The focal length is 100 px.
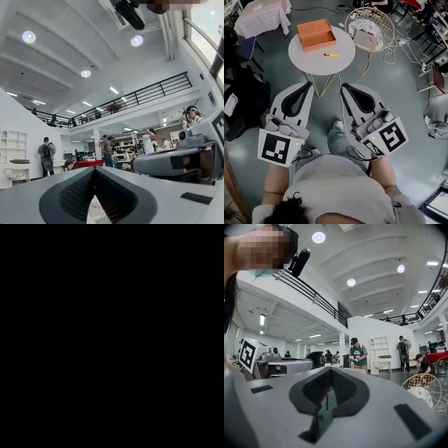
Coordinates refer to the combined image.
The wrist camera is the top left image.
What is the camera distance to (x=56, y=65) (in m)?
4.955

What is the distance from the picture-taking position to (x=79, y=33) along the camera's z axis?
12.414 ft

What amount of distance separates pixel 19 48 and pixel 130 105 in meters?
6.609

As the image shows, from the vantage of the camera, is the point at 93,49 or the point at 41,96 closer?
the point at 93,49

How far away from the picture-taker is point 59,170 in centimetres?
351.8

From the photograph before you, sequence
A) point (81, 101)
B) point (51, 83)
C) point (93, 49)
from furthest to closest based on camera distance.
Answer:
point (81, 101) → point (51, 83) → point (93, 49)

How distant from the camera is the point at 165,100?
13.268ft

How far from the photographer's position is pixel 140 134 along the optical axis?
24.480 feet

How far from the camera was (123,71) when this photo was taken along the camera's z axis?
5688 millimetres

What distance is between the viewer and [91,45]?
14.853 ft

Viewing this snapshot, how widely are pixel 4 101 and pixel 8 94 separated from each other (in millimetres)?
335

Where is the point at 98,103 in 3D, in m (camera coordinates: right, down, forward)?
(-1.181, -0.766, 8.320)

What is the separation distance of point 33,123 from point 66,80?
4120 millimetres

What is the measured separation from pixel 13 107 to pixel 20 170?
92.59 inches

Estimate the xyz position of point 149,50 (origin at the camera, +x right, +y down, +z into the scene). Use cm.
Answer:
(211.4, -331.2, 482.4)

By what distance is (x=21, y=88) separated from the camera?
5.139 meters
